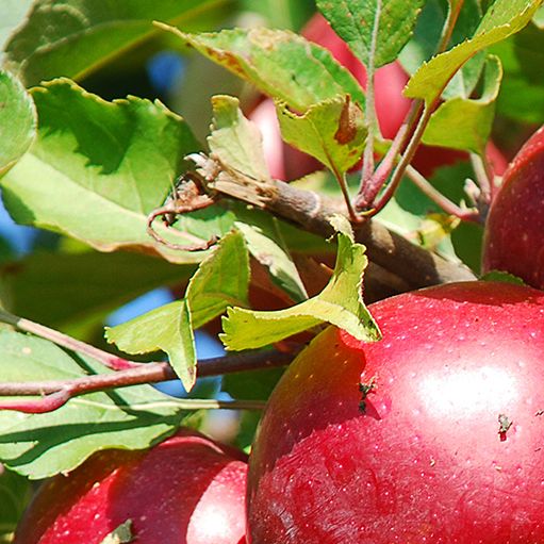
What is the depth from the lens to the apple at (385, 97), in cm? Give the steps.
Edge pixels: (301, 34), (506, 162)
Physical span parallel to the image plane ≈ 5.9 cm
Span in the image = √((506 - 301)² + (162 - 34)²) = 242 px
Focal length ≈ 3600 px
Depth = focal length × physical span / span in the image = 3600 × 5.9 / 242 = 87.8 cm
